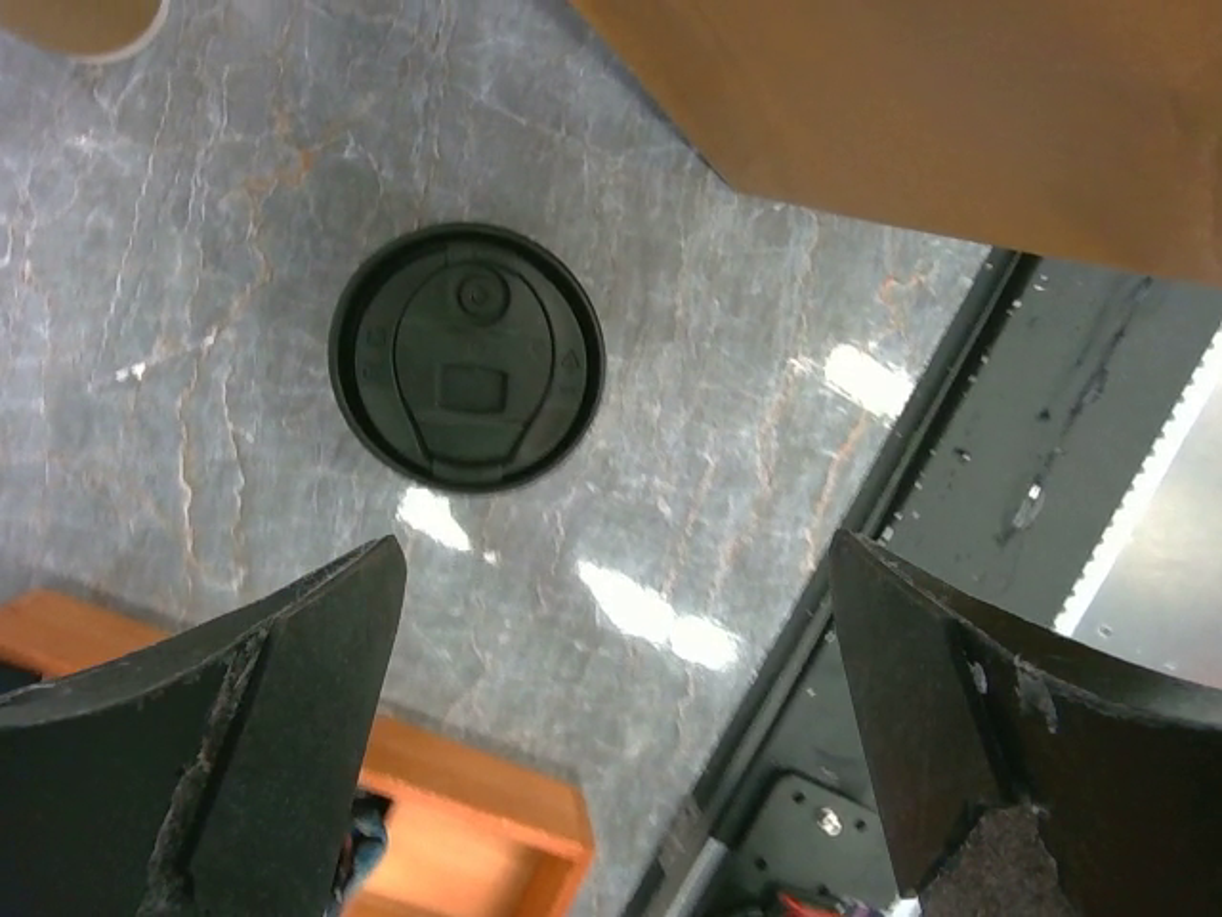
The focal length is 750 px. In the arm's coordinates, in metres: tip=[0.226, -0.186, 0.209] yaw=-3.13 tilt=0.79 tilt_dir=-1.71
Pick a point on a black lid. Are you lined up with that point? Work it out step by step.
Black lid: pixel (464, 333)
Spot straight below the gripper: (556, 459)
Offset right in the image ~ -0.034 m
Offset up in the image ~ 0.050 m
Image right, in the arm's axes = (cos(yaw), sin(yaw)) = (cos(-3.13), sin(-3.13)) = (-1.000, -0.012)
Image up, in the arm's axes = (-sin(yaw), cos(yaw)) = (0.012, -1.000)
Move = offset right * image right + offset up * image up = -0.034 * (-1.000, -0.012) + 0.050 * (0.012, -1.000) = (0.035, -0.050) m
New position = tip + move = (0.226, -0.186) + (0.035, -0.050) = (0.261, -0.236) m
Distance to move = sqrt(0.035**2 + (-0.050)**2) = 0.061 m
Lined up (within 0.02 m)? 0.061 >= 0.02, so no
